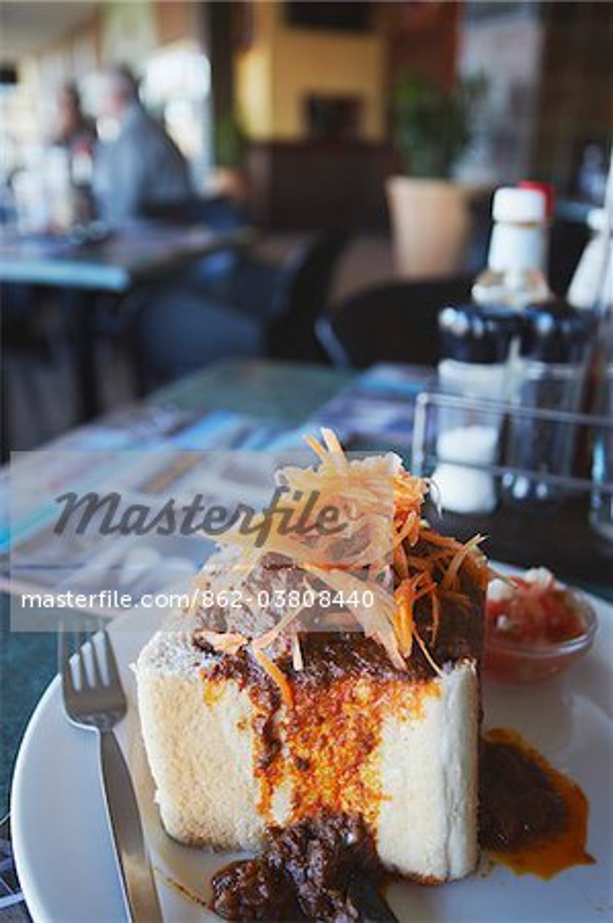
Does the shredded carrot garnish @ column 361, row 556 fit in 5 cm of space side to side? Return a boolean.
False
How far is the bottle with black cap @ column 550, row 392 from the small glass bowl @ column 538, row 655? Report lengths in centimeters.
The distance is about 18.1 cm.
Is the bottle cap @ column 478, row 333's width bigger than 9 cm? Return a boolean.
False
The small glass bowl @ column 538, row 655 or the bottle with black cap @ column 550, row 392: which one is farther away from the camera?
The bottle with black cap.
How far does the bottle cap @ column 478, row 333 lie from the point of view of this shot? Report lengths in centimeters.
It's about 67.4 cm away.
